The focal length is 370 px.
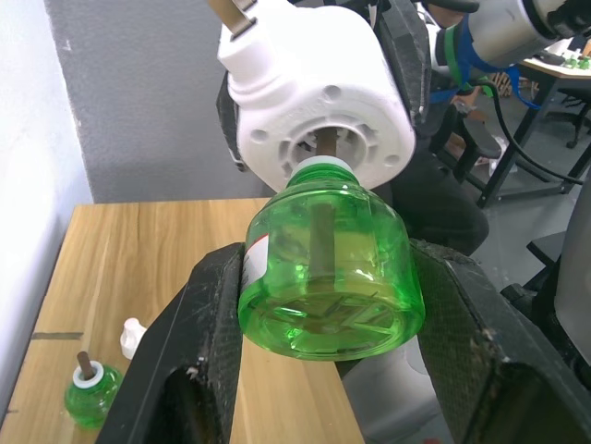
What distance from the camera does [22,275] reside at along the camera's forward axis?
1.262ft

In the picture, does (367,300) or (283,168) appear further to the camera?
(283,168)

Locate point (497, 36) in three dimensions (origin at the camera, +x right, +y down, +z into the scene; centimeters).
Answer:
(15.3, -13.9, 28.1)

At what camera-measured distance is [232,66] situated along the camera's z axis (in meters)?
0.095

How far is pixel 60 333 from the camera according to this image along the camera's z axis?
358 mm

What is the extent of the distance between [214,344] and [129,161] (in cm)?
75.5

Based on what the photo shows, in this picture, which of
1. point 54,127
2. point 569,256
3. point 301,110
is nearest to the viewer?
point 301,110

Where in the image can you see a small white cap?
(134, 336)

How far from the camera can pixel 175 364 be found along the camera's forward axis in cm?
5.7

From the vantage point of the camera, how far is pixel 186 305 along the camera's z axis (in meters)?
0.067

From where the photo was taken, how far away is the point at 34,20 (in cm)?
49.2

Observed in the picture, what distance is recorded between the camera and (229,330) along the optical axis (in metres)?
0.071

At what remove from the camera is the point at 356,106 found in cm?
10.1

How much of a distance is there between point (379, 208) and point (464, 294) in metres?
0.027

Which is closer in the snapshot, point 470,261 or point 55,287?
point 470,261

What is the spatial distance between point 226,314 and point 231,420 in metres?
0.021

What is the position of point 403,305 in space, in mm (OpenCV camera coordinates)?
(21, 18, 74)

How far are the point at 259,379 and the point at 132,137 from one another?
55.2cm
